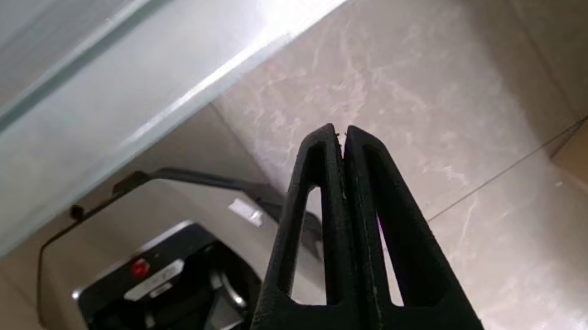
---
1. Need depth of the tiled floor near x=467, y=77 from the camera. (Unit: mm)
It's about 1025mm away.
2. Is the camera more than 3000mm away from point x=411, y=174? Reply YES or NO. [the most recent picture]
NO
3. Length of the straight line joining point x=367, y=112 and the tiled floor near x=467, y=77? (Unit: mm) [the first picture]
About 205mm, straight-line.
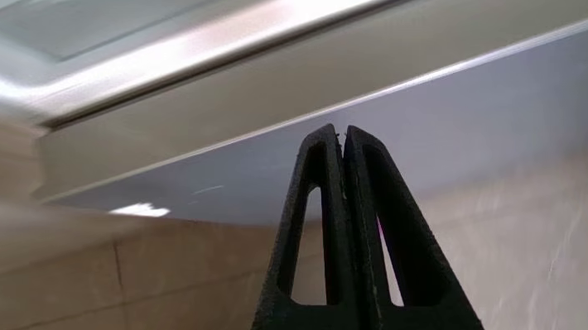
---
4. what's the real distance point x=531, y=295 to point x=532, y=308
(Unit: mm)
Roughly 24mm in a straight line.
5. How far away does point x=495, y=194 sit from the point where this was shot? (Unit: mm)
1042mm, roughly.
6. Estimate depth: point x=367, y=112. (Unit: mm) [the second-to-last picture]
Roughly 1043mm from the viewpoint.
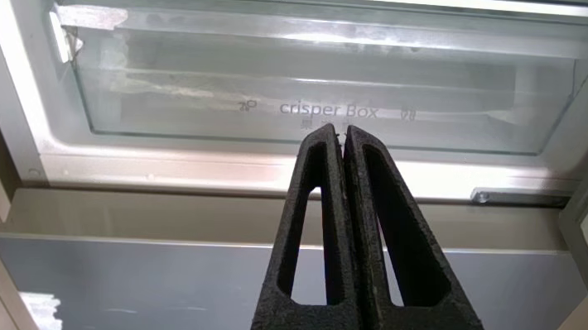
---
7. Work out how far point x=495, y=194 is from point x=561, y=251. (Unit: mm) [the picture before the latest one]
156mm
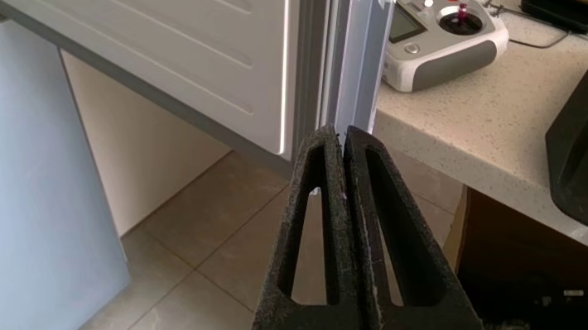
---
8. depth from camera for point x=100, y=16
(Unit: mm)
Looks like 544mm.
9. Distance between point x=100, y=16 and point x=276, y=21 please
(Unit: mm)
approx 233mm
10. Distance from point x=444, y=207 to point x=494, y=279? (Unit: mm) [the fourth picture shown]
My estimate is 312mm.
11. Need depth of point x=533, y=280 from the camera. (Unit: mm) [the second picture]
Its depth is about 992mm.
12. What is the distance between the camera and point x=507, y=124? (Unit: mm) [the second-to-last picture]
That's 494mm.
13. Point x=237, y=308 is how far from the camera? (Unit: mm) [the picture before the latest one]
The depth is 557mm.
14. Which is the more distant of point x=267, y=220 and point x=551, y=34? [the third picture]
Looks like point x=267, y=220.
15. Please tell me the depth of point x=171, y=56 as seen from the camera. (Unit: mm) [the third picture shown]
Maybe 443mm.
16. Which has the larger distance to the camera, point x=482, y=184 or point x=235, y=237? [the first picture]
It's point x=482, y=184.
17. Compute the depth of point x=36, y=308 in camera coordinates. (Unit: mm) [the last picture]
Depth: 1068mm.
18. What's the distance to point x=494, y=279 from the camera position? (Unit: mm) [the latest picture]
Roughly 1264mm from the viewpoint.
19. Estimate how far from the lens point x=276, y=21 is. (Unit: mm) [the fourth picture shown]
Around 408mm.
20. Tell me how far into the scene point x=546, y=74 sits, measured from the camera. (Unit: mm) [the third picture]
The depth is 457mm.
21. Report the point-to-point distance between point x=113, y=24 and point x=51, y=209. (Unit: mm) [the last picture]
~566mm
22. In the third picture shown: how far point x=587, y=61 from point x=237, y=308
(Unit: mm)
Around 406mm.
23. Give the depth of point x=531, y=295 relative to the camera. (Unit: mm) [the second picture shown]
Roughly 989mm.
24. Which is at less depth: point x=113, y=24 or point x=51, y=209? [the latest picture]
Point x=113, y=24 is in front.
